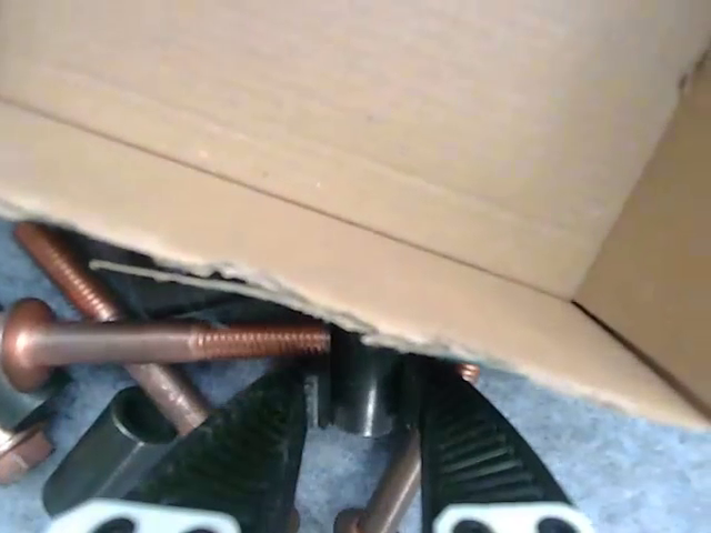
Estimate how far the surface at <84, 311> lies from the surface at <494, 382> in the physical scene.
About 9.9 cm.

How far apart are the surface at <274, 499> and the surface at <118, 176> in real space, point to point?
About 6.2 cm.

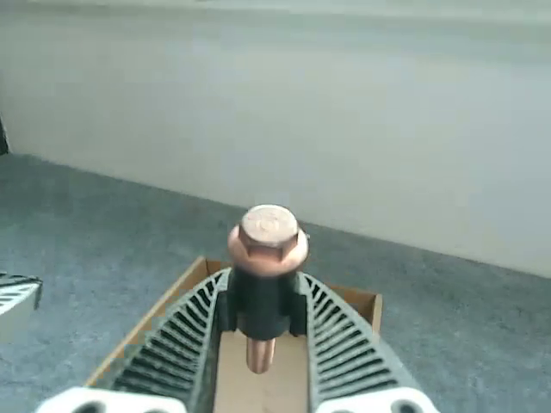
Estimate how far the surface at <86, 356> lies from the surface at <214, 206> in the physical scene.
About 25.7 cm.

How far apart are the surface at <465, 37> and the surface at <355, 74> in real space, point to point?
About 10.1 cm.

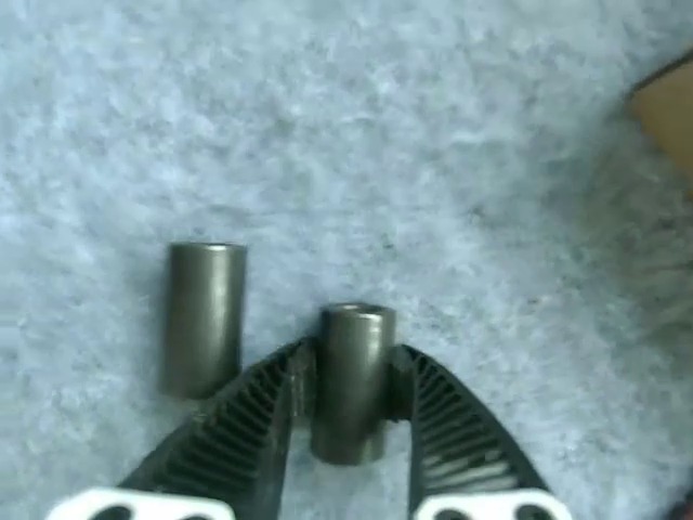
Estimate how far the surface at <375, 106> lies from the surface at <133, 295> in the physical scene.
About 7.7 cm.

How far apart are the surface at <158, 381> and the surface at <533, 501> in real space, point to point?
About 9.3 cm.

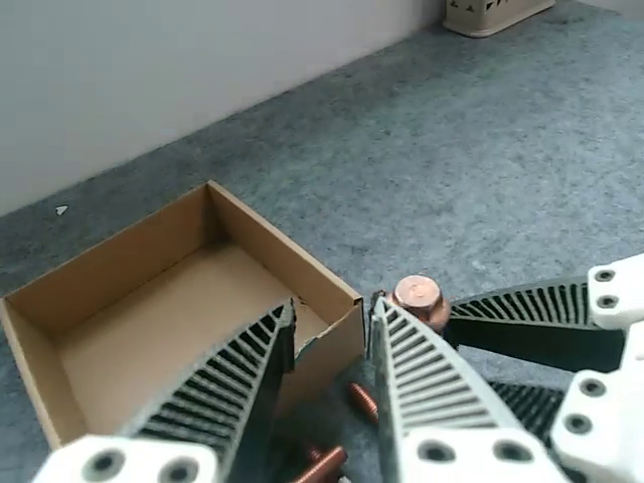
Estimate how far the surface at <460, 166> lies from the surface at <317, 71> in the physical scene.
About 23.0 cm.

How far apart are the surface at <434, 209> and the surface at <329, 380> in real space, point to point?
About 16.4 cm.

